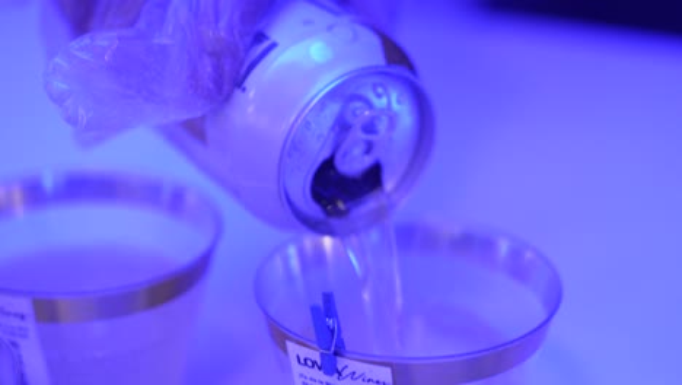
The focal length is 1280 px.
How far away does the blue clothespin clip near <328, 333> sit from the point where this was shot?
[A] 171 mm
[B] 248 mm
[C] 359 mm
C
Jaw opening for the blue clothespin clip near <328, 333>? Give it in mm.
7 mm
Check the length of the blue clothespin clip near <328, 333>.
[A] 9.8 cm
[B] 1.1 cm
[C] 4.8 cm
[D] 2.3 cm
D
